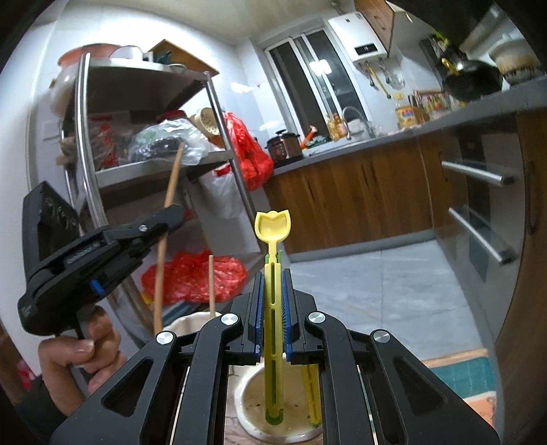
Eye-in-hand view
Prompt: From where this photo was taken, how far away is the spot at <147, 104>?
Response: 70 centimeters

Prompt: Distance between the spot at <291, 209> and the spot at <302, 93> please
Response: 130 centimeters

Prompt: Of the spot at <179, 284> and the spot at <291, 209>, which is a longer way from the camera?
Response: the spot at <291, 209>

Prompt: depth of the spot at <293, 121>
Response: 203 centimeters

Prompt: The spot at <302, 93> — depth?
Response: 189 centimeters

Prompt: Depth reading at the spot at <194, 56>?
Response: 65 centimeters

